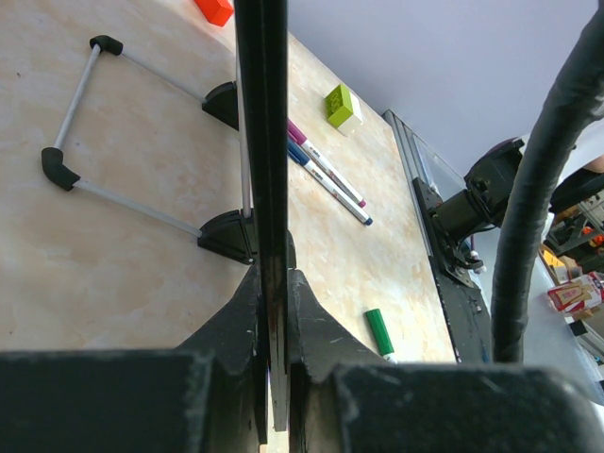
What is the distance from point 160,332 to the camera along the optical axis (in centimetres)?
21.2

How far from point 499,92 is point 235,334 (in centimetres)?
88.3

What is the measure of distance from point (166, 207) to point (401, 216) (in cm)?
37.2

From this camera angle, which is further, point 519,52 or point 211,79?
point 519,52

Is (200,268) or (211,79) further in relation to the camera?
(211,79)

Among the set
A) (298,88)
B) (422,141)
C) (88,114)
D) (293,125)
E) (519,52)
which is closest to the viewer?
(88,114)

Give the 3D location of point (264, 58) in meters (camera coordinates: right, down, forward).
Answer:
(-0.005, -0.022, 0.052)

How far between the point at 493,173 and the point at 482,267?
0.185 meters

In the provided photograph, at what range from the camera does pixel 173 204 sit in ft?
0.884

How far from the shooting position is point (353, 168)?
0.534 meters

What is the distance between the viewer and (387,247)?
1.555 feet

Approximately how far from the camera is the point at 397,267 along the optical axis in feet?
1.528

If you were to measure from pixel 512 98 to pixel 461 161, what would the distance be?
0.162 metres

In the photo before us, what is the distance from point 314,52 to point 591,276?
0.700m

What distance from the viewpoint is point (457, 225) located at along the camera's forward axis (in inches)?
23.22

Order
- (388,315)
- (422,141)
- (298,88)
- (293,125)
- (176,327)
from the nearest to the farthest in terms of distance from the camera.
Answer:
(176,327)
(388,315)
(293,125)
(298,88)
(422,141)

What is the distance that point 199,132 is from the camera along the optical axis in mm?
335

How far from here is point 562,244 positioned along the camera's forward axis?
4.422 metres

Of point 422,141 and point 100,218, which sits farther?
point 422,141

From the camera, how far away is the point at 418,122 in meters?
0.861

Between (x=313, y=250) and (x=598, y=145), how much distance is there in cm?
37.7

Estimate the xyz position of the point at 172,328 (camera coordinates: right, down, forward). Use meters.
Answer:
(-0.071, 0.056, 0.218)

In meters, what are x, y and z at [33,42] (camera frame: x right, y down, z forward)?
(-0.177, -0.121, 0.255)
